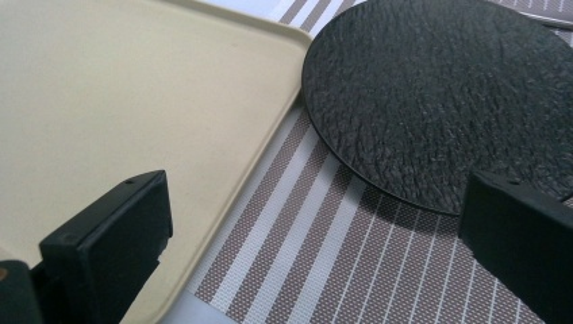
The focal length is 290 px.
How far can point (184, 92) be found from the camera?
9.82 inches

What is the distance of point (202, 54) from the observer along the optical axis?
0.883ft

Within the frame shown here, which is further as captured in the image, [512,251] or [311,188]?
[311,188]

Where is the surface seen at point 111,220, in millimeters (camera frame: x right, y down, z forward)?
(-39, 13, 65)

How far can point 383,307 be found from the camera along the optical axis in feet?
0.555

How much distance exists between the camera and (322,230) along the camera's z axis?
191mm

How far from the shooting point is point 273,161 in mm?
215

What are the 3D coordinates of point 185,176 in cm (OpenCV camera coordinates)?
(-7.2, 1.1, 21.2)

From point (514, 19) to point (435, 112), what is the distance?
0.118m

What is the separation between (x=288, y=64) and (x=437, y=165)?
14.6 cm

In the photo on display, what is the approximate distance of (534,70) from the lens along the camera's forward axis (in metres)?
0.227

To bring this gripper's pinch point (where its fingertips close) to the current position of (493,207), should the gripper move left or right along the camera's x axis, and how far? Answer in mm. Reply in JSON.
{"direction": "right", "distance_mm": 48}

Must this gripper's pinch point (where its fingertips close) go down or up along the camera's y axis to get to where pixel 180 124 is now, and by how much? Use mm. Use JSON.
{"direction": "up", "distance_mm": 36}

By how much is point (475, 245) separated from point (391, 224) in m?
0.105

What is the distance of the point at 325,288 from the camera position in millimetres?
175

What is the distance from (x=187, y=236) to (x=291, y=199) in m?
0.073

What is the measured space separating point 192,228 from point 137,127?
0.101 meters

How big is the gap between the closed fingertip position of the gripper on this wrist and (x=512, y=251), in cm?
6.4

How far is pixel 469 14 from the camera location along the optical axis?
0.831 ft

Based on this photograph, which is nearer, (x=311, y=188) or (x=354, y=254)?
(x=354, y=254)

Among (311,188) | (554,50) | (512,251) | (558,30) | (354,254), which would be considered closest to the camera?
(512,251)

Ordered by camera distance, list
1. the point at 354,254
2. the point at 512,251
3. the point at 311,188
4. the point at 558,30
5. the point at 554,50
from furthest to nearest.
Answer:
the point at 558,30
the point at 554,50
the point at 311,188
the point at 354,254
the point at 512,251

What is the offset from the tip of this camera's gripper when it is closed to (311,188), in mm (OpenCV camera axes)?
(9, 12, 92)

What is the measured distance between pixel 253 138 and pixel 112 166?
10.8 cm

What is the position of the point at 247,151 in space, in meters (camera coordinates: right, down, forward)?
(-0.028, -0.007, 0.219)

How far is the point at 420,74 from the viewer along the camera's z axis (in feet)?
0.772

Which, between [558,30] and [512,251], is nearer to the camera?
[512,251]
